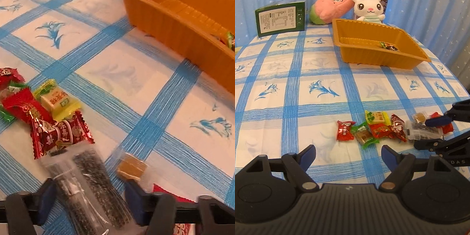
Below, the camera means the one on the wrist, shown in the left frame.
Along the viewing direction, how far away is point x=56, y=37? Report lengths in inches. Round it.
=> Roughly 11 in.
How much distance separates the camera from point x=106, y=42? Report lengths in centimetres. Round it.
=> Roughly 28 cm.
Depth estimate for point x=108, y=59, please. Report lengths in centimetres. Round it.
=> Roughly 26 cm.
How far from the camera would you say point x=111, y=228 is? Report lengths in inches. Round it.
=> Roughly 5 in.
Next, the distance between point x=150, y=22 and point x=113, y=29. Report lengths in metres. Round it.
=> Roughly 0.06 m.
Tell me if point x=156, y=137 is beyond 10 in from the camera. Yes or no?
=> No.
